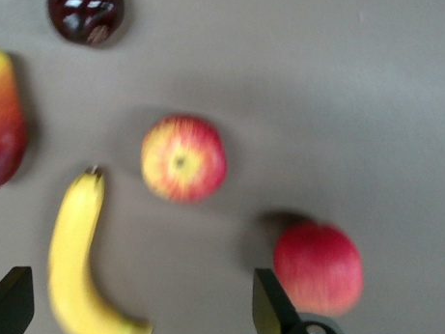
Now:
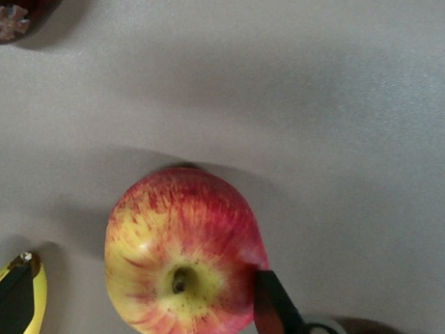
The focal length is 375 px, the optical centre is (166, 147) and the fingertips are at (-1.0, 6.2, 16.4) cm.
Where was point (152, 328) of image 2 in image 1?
[166, 183]
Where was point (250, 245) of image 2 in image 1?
[216, 148]
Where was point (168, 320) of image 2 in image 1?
[174, 180]
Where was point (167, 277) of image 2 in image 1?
[173, 160]
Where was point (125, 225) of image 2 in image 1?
[152, 136]
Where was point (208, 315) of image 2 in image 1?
[195, 178]
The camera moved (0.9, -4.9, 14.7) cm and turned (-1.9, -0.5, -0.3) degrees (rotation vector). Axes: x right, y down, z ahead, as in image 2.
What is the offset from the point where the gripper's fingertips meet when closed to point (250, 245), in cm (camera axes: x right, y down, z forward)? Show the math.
Same point in image 1: (216, 148)
Lens distortion: small
Without the rotation = (216, 148) rotated by (1.9, 0.5, 0.3) degrees = (219, 136)
Parallax in y = 136 − 245 = -109 px
Pixels from centre = 136 − 147 = -11 px
Depth = (focal length × move down − pixels from centre × move ahead) ÷ parallax = (375 × (-4.9) − (-11) × 14.7) ÷ (-109) = (-1837.5 − (-161.7)) ÷ (-109) = -1675.8 ÷ (-109) = 15.4 cm
Right of the camera = (x − centre x) × depth ÷ focal length = (250 − 166) × 15.4 ÷ 375 = 3.4 cm
Down from the camera = (y − centre y) × depth ÷ focal length = (245 − 147) × 15.4 ÷ 375 = 4.0 cm
Offset = (right, down, depth) − fingertips = (3.4, 4.0, 15.4) − (-1.0, 6.2, 16.4) = (4.4, -2.2, -1.0) cm
If I closed now, would that point be between the fingertips? no
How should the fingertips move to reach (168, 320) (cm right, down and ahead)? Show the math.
Same point in image 1: (174, 180)
Lens distortion: small
Without the rotation = (174, 180) rotated by (1.9, 0.5, 0.3) degrees = (177, 168)
Parallax in y = 168 − 320 = -152 px
Pixels from centre = 168 − 147 = 21 px
Depth = (focal length × move down − pixels from centre × move ahead) ÷ parallax = (375 × (-4.9) − 21 × 14.7) ÷ (-152) = (-1837.5 − 308.7) ÷ (-152) = -2146.2 ÷ (-152) = 14.1 cm
Right of the camera = (x − centre x) × depth ÷ focal length = (168 − 166) × 14.1 ÷ 375 = 0.1 cm
Down from the camera = (y − centre y) × depth ÷ focal length = (320 − 147) × 14.1 ÷ 375 = 6.5 cm
Offset = (right, down, depth) − fingertips = (0.1, 6.5, 14.1) − (-1.0, 6.2, 16.4) = (1.1, 0.3, -2.3) cm
If I closed now, would that point be between the fingertips? yes
